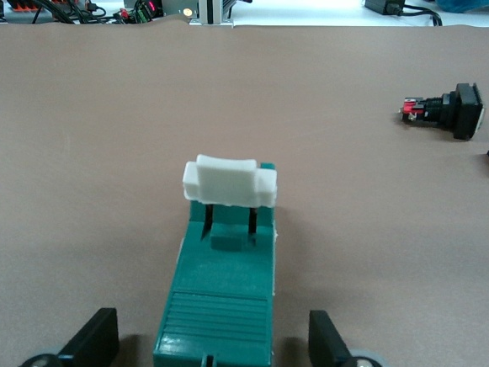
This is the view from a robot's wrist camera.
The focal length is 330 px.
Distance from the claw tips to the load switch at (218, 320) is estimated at 41 mm.
